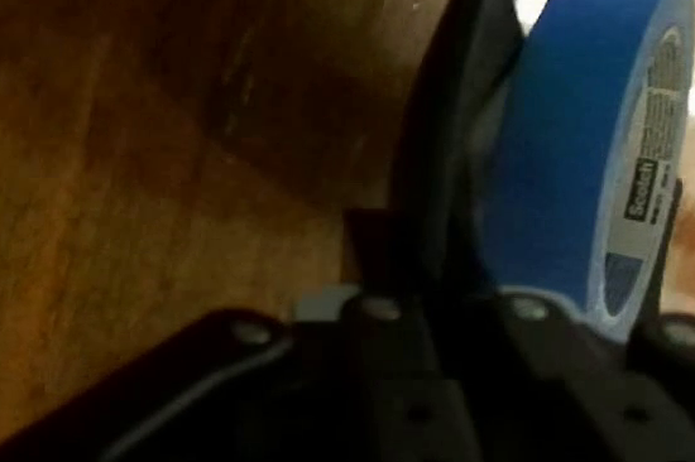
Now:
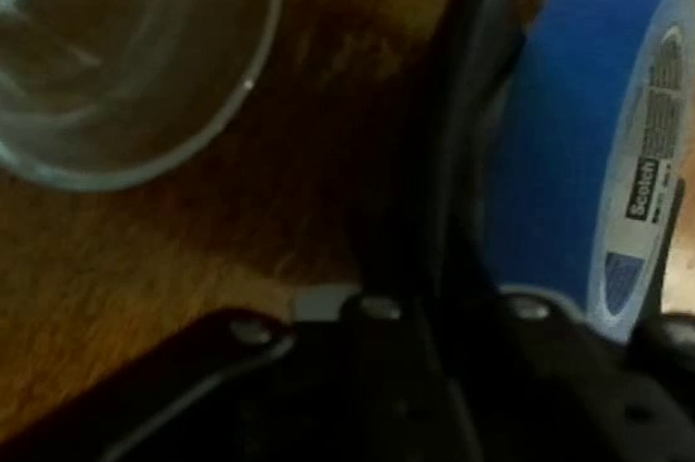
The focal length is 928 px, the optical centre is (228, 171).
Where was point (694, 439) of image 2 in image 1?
on the gripper
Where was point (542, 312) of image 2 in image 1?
on the gripper
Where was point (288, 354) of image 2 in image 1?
on the gripper
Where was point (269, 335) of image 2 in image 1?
on the gripper
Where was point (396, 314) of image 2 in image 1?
on the gripper
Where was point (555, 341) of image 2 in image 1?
on the gripper
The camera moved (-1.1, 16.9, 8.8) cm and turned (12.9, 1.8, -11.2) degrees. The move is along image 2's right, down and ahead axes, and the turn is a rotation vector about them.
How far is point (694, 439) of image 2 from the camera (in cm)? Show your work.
Match in image 1: it moves with the camera, so can't triangulate
Estimated depth ≈ 9.4 cm
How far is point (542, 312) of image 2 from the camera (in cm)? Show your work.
Match in image 1: it moves with the camera, so can't triangulate
Estimated depth ≈ 12.7 cm
